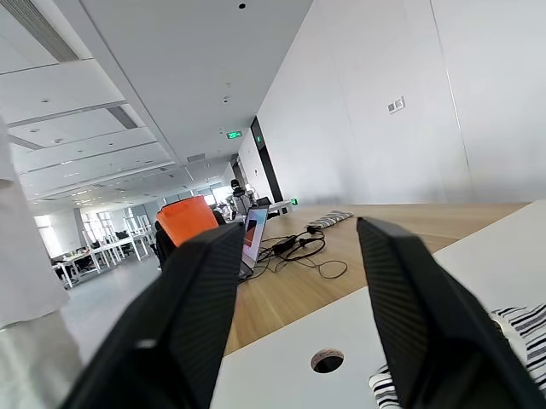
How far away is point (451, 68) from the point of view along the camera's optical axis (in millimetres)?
1126

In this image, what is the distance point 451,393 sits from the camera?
5.4 centimetres

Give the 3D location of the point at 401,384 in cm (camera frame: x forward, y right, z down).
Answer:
(6.9, 3.1, 4.4)

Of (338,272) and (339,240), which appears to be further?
(339,240)

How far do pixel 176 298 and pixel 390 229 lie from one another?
0.063 metres

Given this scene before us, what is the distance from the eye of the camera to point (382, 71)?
57.83 inches

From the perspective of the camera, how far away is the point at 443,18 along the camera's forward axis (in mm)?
1090

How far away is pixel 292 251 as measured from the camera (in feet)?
3.374

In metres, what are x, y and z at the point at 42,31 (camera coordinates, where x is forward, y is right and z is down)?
(1.583, -1.521, -1.177)

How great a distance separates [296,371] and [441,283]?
0.385 meters

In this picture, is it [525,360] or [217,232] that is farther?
[525,360]

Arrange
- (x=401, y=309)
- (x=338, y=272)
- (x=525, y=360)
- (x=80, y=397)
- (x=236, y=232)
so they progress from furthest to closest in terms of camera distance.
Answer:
(x=338, y=272) → (x=525, y=360) → (x=236, y=232) → (x=401, y=309) → (x=80, y=397)

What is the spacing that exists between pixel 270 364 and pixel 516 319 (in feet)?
1.136

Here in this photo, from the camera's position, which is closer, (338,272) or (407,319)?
(407,319)

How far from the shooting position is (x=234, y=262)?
9.0cm

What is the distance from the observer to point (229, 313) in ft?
0.276

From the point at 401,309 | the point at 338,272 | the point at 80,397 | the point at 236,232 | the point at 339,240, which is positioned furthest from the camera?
the point at 339,240

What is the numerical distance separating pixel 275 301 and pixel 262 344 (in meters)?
0.173

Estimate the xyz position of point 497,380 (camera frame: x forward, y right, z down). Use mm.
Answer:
(45, 38, 29)

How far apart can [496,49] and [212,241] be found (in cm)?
137.1

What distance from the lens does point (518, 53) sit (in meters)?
0.902

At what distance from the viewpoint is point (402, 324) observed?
67 mm
